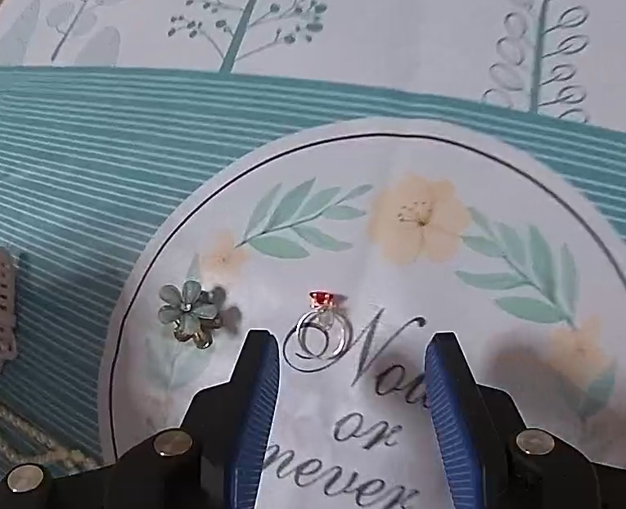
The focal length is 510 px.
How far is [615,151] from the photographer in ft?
0.494

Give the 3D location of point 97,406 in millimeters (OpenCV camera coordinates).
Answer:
(-89, 63, 186)

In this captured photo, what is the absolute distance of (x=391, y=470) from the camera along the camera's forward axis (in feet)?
0.487

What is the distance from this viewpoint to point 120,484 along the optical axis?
0.070m

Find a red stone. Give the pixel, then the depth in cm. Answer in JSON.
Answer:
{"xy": [322, 298], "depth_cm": 17.0}

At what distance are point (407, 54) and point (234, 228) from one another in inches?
3.77

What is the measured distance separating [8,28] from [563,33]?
0.350 m

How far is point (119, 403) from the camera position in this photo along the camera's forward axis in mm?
183

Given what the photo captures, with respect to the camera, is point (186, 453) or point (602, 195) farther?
point (602, 195)

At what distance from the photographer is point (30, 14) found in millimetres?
281

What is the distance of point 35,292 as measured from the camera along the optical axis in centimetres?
21.1

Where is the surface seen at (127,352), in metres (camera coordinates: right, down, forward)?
(-0.074, 0.039, 0.188)

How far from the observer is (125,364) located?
0.186 m

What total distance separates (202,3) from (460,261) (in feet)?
0.587

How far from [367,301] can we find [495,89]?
3.58 inches

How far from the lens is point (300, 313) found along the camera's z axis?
0.559 ft

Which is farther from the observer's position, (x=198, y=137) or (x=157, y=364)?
(x=198, y=137)

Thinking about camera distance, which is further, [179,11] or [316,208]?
[179,11]
